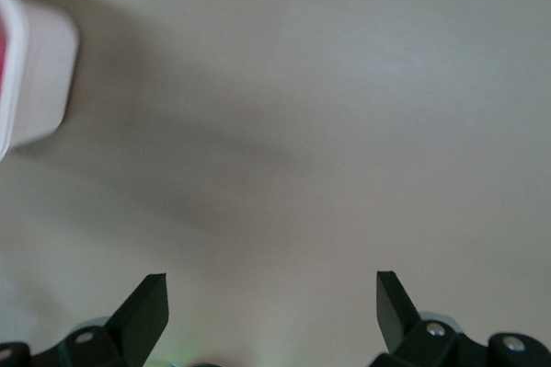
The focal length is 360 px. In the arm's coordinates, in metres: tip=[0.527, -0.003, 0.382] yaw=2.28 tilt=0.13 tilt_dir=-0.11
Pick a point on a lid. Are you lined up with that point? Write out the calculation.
Lid: at (10, 76)
Going straight down, the gripper lands at: (309, 138)
Error right in the picture ≈ -0.331 m
Error up in the picture ≈ 0.096 m
Picture right, in the arm's axes = (cos(yaw), sin(yaw)) = (cos(2.28), sin(2.28)) = (-0.651, 0.759)
Picture up, in the arm's axes = (-sin(yaw), cos(yaw)) = (-0.759, -0.651)
Move = error right * picture right + error up * picture up = -0.331 * (-0.651, 0.759) + 0.096 * (-0.759, -0.651) = (0.143, -0.314) m
Goal = tip + move = (0.527, -0.003) + (0.143, -0.314) = (0.670, -0.317) m
Length of the move = sqrt(0.143^2 + (-0.314)^2) = 0.345 m
Lined up (within 0.02 m)? 0.345 >= 0.02, so no
